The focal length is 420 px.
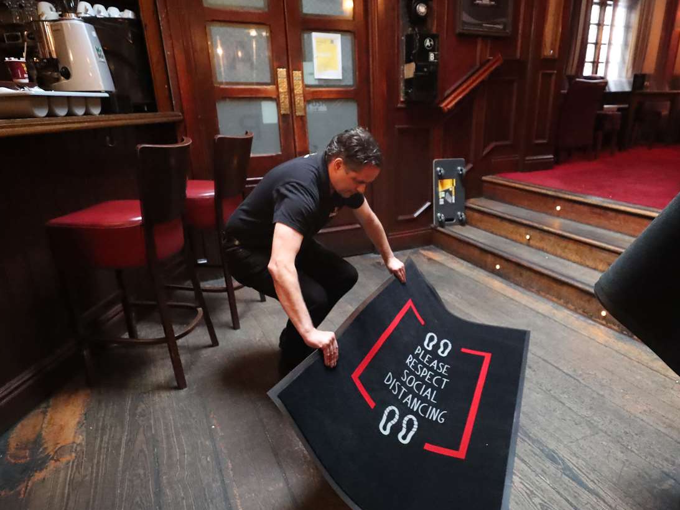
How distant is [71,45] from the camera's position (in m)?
2.14

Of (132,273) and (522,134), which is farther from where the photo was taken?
(522,134)

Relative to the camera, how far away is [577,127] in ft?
14.3

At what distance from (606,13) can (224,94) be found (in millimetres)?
7419

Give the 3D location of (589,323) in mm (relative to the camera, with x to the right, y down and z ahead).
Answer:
(1404, 383, 2199)

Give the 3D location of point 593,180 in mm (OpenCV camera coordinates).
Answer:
(2304, -673, 3574)

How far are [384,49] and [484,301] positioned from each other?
1964 mm

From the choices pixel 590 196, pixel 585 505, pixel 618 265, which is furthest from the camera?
pixel 590 196

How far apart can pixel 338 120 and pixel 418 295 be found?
5.91ft

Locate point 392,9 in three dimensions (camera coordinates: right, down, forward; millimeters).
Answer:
(391, -1760, 3036)

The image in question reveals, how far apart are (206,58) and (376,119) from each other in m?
1.21

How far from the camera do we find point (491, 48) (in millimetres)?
3430

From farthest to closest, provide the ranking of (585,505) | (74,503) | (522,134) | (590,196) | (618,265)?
(522,134) → (590,196) → (74,503) → (585,505) → (618,265)

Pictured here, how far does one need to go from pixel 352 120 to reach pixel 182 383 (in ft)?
7.21

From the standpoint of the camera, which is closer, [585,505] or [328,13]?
[585,505]

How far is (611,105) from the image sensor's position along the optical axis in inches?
256

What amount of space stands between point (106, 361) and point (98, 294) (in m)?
0.38

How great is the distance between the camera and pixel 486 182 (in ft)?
12.3

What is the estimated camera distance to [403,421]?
141 centimetres

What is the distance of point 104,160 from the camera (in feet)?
7.90

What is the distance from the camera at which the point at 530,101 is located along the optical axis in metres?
3.70

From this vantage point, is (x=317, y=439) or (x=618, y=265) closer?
(x=618, y=265)

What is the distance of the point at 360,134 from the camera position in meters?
1.52
